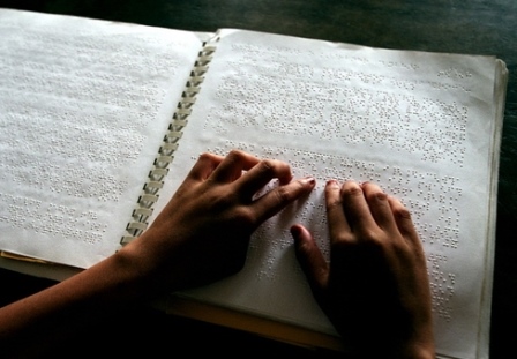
### Need the closer of the spot at pixel (158, 38) and the spot at pixel (38, 253) to the camera.
spot at pixel (38, 253)

### what is distance between the spot at pixel (442, 170) and the spiral binding coil at (169, 144)
Give it in cm. Digits only.
28.6

### What's the as-the-crow-flies distance from the spot at pixel (165, 242) to the spot at pixel (158, 38), in cm? Digits only.
27.4

### Tell me the distance from the viewpoint to the spot at pixel (165, 242). Give it in cm. Digits only.
69.0

### Please tell me the depth of the spiral binding coil at (169, 144) as seen from the camera. Give it in cm. Digits only.
77.0

